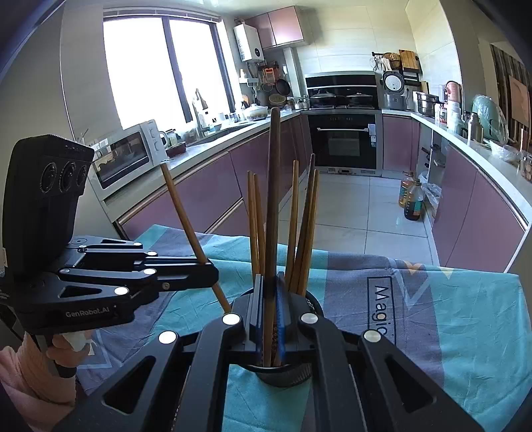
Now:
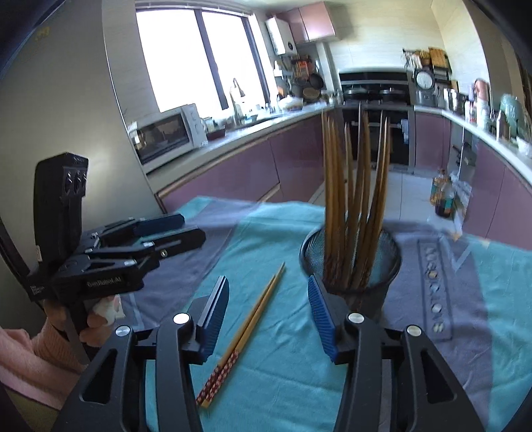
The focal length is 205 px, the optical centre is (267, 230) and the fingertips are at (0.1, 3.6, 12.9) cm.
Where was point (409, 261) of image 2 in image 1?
[356, 303]
